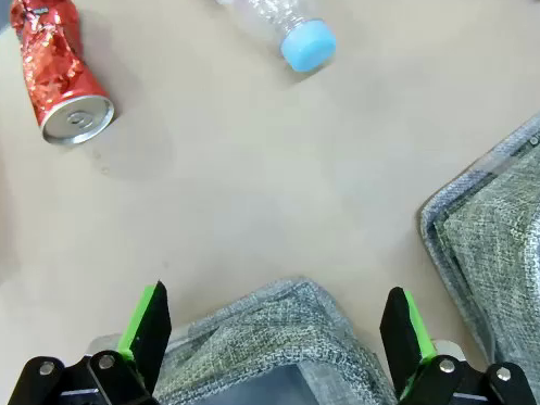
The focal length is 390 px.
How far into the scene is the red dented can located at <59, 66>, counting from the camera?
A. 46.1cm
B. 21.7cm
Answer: B
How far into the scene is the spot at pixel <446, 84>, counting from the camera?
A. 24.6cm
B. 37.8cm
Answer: A
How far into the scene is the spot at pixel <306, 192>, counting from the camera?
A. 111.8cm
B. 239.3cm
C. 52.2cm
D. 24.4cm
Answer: D
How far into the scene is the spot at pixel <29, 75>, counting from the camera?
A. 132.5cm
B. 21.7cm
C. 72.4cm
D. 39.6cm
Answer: B
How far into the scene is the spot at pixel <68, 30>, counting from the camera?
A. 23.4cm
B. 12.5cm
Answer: A
